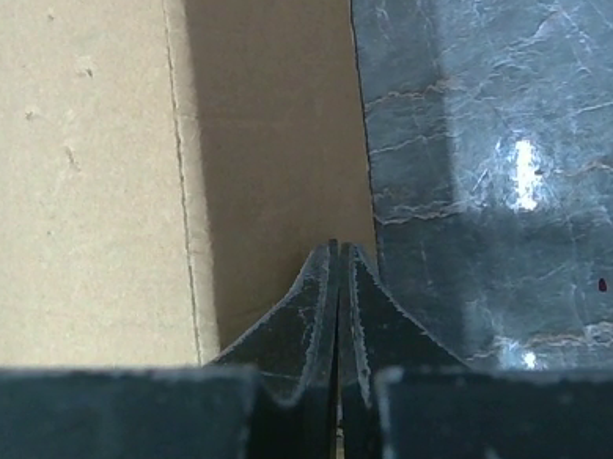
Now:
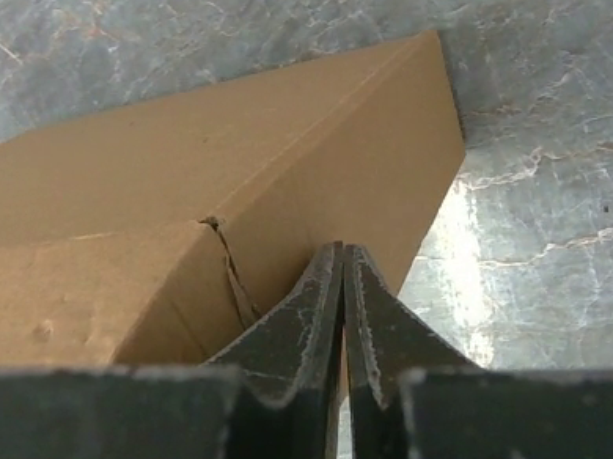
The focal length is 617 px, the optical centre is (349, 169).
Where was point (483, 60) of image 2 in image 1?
[411, 2]
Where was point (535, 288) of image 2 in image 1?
hidden
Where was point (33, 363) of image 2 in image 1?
moved
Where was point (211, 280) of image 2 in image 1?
moved
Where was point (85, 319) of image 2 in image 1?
moved
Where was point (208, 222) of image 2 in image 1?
moved
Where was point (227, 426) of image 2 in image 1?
on the gripper
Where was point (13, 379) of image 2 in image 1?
on the gripper
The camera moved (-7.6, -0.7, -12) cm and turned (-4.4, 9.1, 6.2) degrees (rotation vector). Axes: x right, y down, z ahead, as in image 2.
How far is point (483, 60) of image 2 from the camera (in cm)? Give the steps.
Match in image 1: (411, 2)
Lens distortion: small
Without the rotation = (411, 2) rotated by (4.4, -9.1, -6.2) degrees = (292, -50)
Parallax in x = 292 − 483 = -191 px
Pixels from centre = 292 − 349 = -57 px
Depth = (focal length × move right − pixels from centre × move ahead) ÷ parallax = (617 × (-7.6) − (-57) × (-12)) ÷ (-191) = (-4689.2 − 684) ÷ (-191) = -5373.2 ÷ (-191) = 28.1 cm
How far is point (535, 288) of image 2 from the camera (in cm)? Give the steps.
Match in image 1: hidden, so can't triangulate
Depth by eye ≈ 28.8 cm
